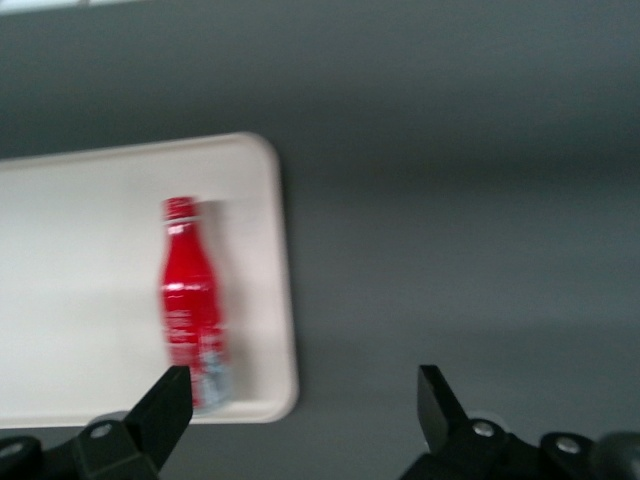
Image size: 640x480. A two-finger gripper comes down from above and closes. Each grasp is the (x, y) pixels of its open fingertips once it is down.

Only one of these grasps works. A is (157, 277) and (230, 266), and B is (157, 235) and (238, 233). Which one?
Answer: A

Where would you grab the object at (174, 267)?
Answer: [[156, 310], [241, 303]]

